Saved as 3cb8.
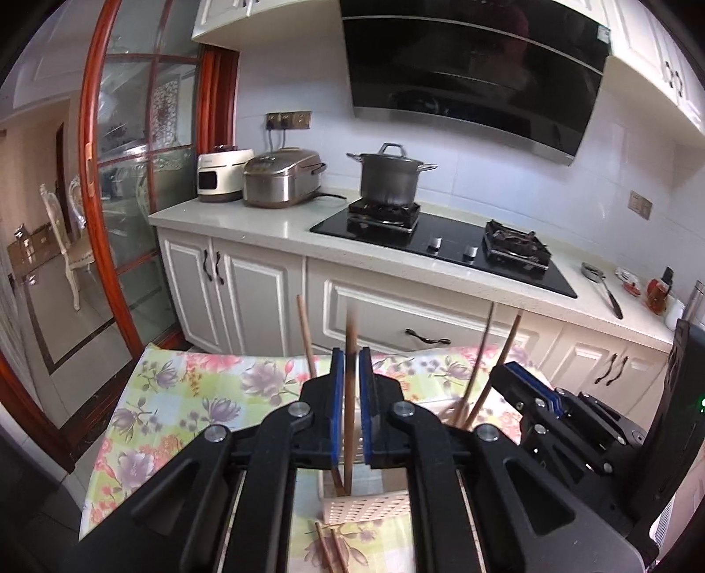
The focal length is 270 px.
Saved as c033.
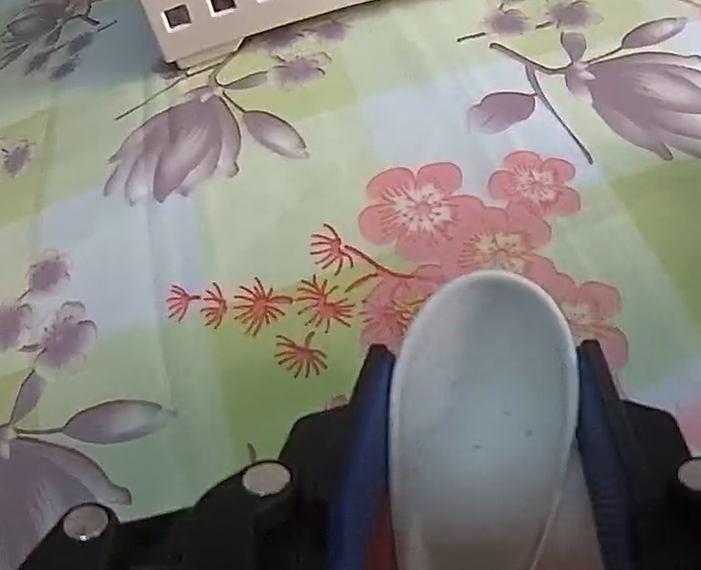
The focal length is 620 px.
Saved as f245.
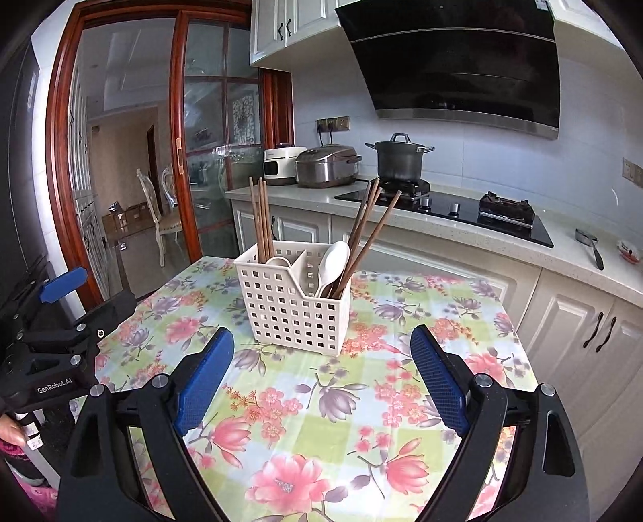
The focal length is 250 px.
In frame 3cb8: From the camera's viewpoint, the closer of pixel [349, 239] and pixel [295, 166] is pixel [349, 239].
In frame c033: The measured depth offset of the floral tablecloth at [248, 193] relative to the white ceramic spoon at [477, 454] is 67 millimeters.
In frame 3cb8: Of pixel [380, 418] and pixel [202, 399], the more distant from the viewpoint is pixel [202, 399].
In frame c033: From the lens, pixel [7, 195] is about 201 millimeters away.
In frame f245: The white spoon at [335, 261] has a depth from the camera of 321 millimeters.
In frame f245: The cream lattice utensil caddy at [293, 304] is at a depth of 322 millimeters.
